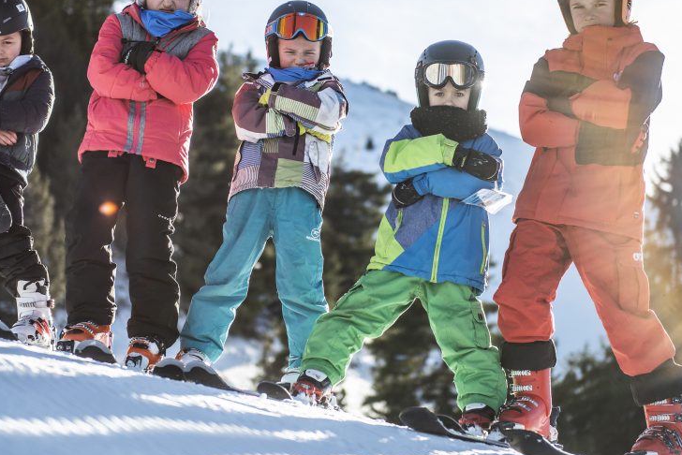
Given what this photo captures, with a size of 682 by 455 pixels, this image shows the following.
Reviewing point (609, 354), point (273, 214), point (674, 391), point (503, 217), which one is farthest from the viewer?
point (503, 217)

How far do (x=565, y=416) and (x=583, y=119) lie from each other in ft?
64.2

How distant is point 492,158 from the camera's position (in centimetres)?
393

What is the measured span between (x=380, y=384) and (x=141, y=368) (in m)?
17.8

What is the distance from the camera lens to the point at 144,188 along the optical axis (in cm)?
411

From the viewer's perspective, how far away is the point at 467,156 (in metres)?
3.91

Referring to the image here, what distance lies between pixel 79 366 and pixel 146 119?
1874 millimetres

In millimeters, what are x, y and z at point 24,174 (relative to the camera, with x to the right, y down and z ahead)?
(-1812, -303, 4500)

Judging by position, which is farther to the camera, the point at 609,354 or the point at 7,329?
the point at 609,354

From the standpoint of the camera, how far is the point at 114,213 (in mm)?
4137

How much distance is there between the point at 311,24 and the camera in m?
4.47

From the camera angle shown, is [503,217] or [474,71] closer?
[474,71]

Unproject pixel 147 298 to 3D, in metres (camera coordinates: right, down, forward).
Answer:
(-0.98, 0.36, 4.02)

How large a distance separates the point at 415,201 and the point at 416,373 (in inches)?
688

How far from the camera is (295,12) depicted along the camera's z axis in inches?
177

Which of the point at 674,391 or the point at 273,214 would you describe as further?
the point at 273,214

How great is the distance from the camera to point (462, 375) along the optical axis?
383 cm

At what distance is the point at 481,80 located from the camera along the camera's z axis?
165 inches

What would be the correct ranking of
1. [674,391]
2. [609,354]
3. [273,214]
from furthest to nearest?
[609,354]
[273,214]
[674,391]

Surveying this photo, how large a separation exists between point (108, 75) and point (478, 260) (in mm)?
2137

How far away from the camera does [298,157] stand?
4.32 m

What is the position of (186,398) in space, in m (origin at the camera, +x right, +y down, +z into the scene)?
(-0.49, 0.55, 2.56)

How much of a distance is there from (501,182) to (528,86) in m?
0.51
